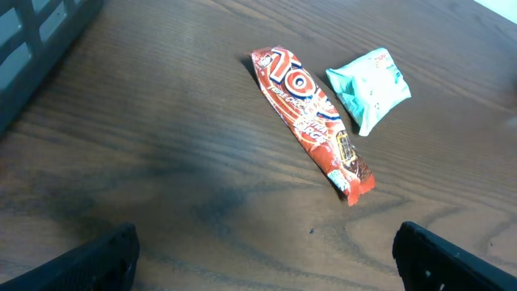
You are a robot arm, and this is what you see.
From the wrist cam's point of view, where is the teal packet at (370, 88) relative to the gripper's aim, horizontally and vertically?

Shift 11.8 centimetres to the right and 0.5 centimetres up.

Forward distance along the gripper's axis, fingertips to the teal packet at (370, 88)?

20.7 centimetres forward.

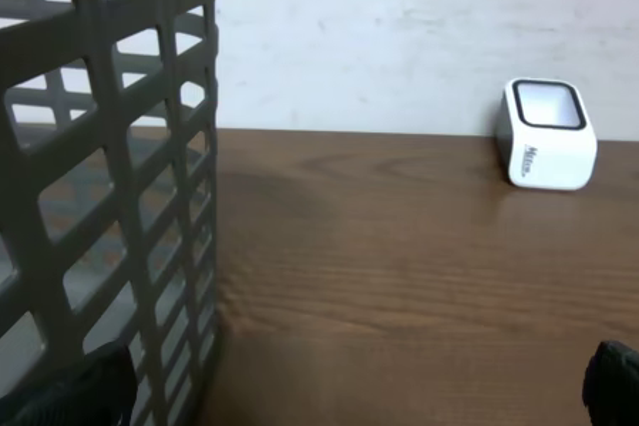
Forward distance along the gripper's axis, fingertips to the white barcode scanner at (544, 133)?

39.0 centimetres forward.

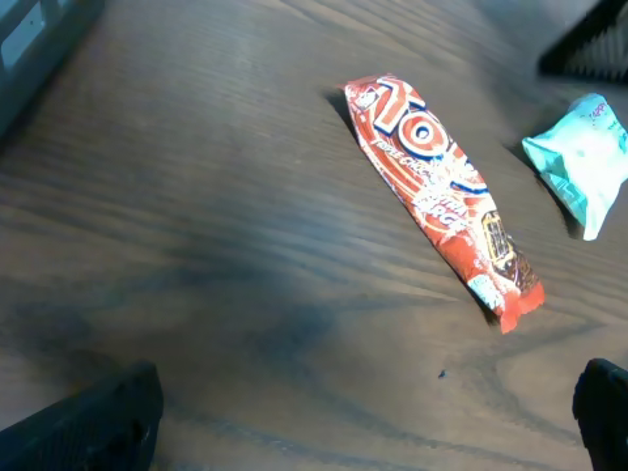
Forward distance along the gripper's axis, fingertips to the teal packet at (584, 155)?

21.9 centimetres forward.

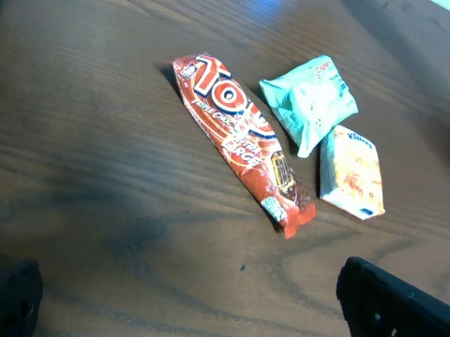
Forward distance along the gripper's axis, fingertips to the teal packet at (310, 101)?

20.8 centimetres forward.

